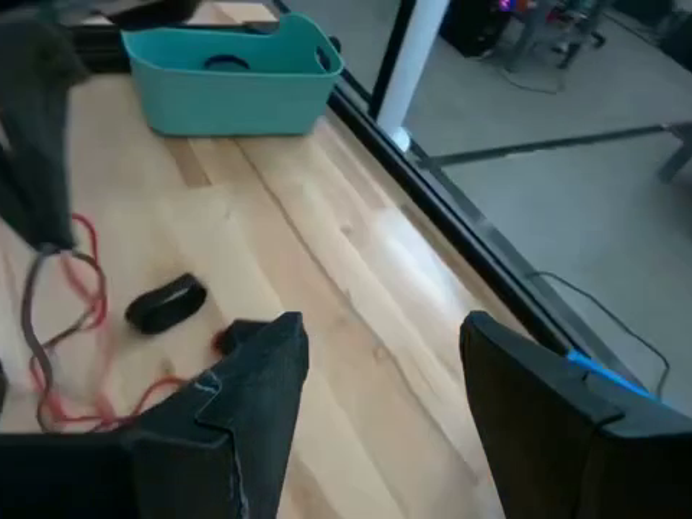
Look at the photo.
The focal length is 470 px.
Q1. In this picture, how far from the camera is pixel (296, 268)?
A1. 0.38 meters.

Q2. Does the camera see pixel (688, 231) from a shorter distance than pixel (675, 88)?
A2. Yes.

Q3. Looking at this photo, what's the depth of pixel (678, 299)?
A3. 1.86 meters.

Q4. In terms of depth, which comes first from the camera: pixel (415, 124) or pixel (78, 75)?
A4. Pixel (78, 75).

Q5. What's the z-distance of pixel (264, 94) from the camera?
A5. 0.44 meters.

